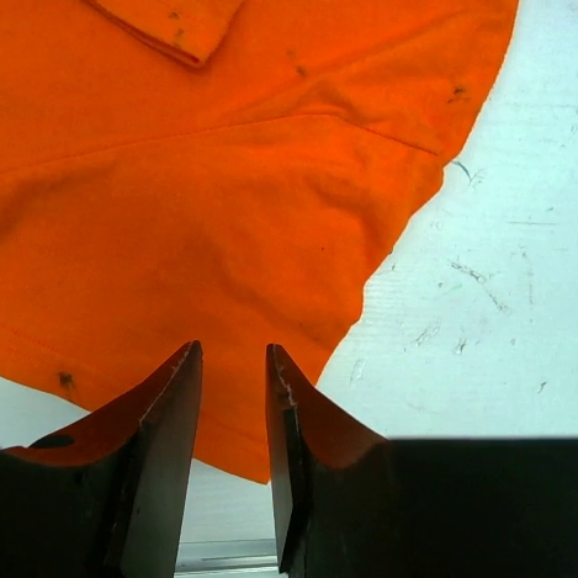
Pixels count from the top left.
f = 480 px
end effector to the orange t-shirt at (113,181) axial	76 mm
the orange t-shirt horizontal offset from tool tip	left 49 mm
